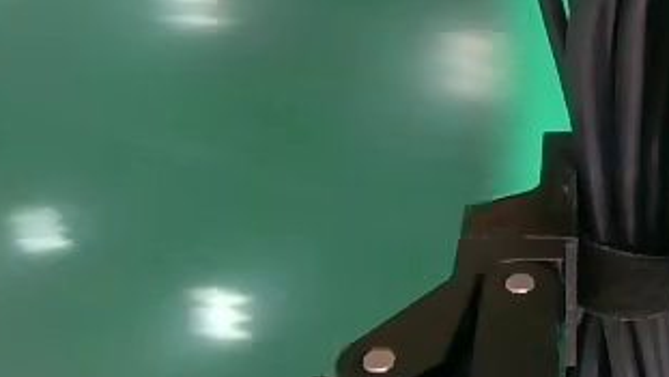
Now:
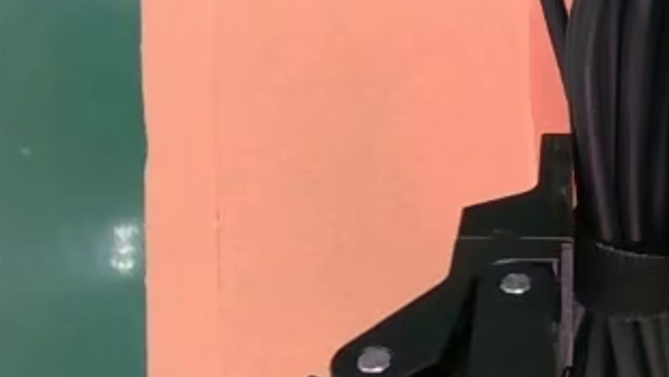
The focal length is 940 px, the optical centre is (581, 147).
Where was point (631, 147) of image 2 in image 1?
moved
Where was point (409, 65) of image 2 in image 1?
out of view
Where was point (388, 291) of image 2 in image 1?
out of view
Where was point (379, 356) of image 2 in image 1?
on the gripper
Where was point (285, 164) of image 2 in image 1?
out of view
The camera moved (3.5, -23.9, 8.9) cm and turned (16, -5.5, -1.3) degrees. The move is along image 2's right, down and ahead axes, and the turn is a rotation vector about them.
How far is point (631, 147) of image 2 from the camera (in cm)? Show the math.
In image 1: it moved, so can't triangulate
Estimated depth: about 14.8 cm
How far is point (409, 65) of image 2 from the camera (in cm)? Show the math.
In image 1: out of view, so can't triangulate
Estimated depth: about 35.2 cm
